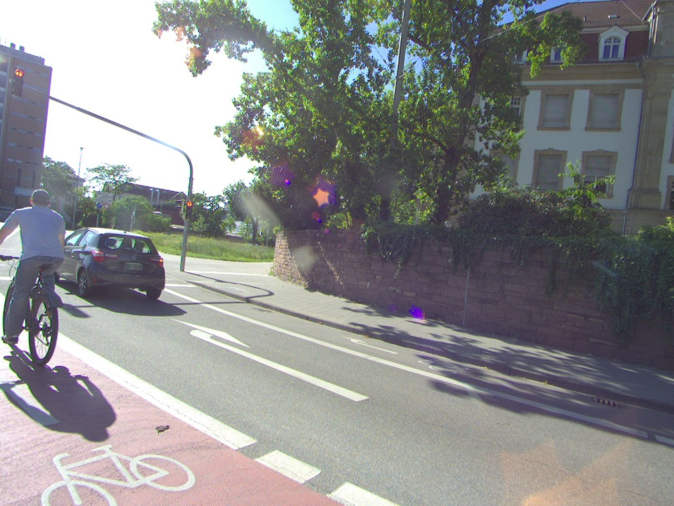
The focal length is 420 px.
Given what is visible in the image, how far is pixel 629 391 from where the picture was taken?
6507 millimetres

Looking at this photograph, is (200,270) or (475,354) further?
(200,270)

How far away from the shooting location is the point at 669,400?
20.5 ft

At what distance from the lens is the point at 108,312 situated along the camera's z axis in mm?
8001

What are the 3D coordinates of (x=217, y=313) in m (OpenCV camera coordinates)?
(-2.78, 1.35, 9.81)

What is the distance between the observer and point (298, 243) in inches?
746

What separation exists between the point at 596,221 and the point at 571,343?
14.3 ft

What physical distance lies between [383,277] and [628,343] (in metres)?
6.79

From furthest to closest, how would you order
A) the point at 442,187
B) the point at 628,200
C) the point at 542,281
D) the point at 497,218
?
the point at 628,200
the point at 442,187
the point at 497,218
the point at 542,281

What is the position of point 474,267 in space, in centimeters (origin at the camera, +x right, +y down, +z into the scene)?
(365, 38, 1093)

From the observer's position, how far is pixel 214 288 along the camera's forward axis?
45.9 feet

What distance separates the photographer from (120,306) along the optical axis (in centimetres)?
889

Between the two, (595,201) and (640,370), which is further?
(595,201)

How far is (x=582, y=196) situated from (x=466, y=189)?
594 centimetres

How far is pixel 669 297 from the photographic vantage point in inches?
317

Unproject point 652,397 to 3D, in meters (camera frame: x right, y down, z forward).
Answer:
(4.98, 2.19, 6.32)

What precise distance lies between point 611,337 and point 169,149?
17416mm

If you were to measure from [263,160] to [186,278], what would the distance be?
18.7 ft

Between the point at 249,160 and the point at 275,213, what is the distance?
248 cm

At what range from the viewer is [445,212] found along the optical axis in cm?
1907

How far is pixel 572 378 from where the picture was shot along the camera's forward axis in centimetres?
698

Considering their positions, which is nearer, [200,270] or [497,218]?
[497,218]

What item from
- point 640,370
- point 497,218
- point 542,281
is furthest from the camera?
point 497,218
